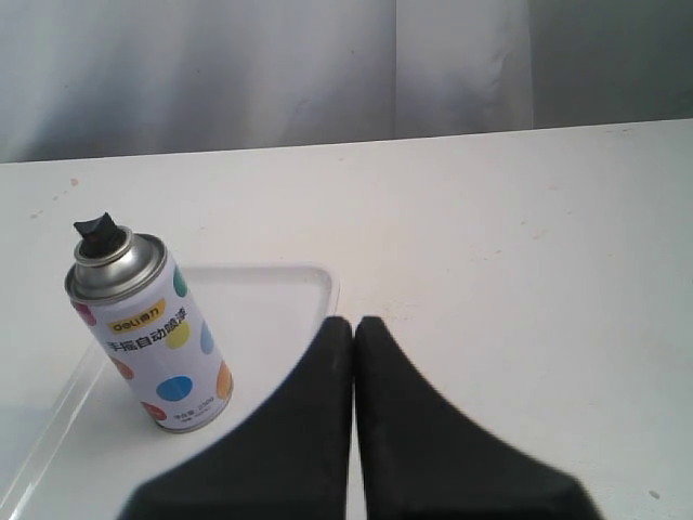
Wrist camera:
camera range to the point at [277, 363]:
40.8 cm.
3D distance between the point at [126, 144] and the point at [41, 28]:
18.5 cm.
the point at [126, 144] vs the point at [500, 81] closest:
The point at [500, 81].
